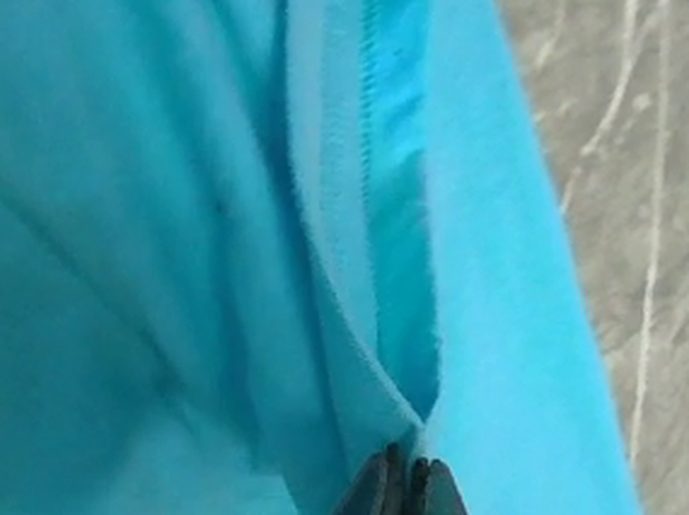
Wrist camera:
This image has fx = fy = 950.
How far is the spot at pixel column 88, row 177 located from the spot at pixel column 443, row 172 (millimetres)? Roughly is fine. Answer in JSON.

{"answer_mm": 93}

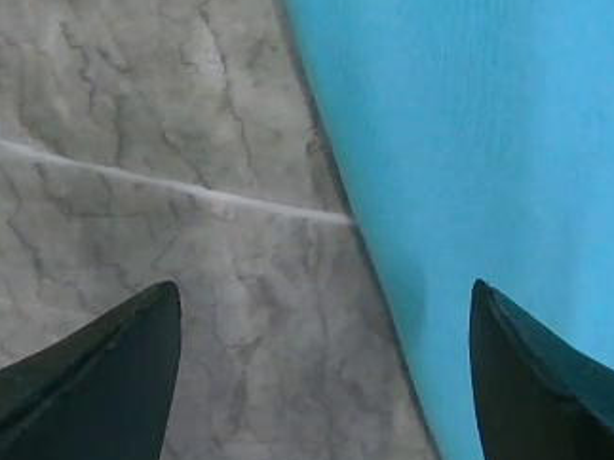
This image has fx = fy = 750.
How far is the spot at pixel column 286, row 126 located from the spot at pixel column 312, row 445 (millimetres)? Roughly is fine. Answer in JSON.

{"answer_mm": 90}

